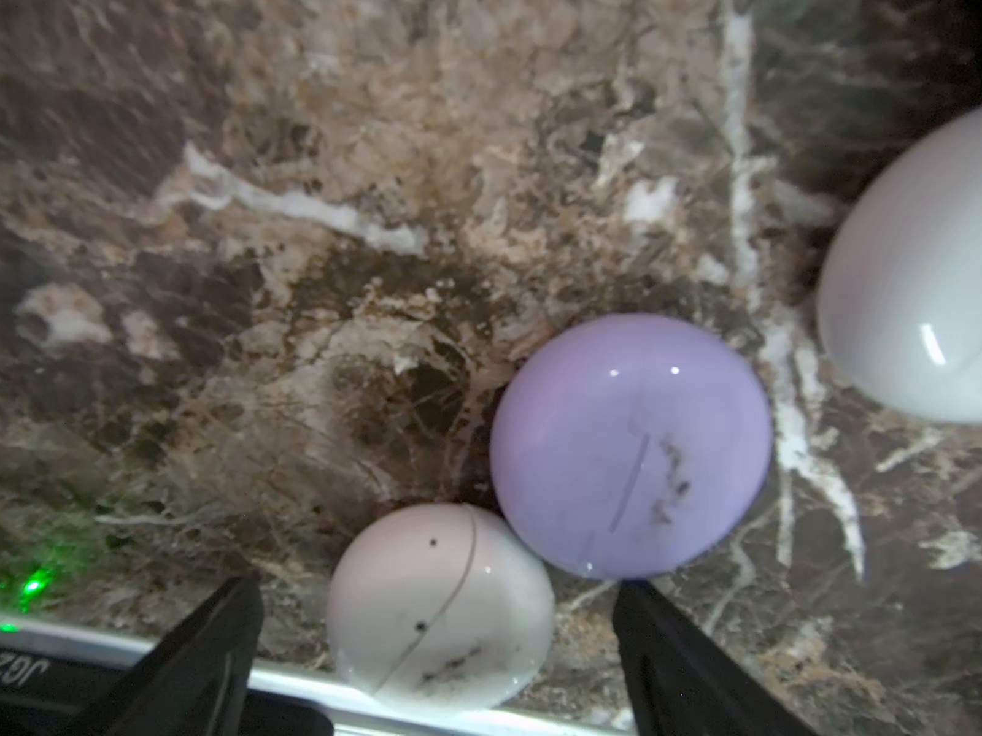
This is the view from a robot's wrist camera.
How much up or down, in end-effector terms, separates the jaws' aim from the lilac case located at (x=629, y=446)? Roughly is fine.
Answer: up by 5 centimeters
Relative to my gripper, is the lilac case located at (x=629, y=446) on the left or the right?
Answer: right
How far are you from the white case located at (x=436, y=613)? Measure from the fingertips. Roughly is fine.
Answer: 2 centimeters
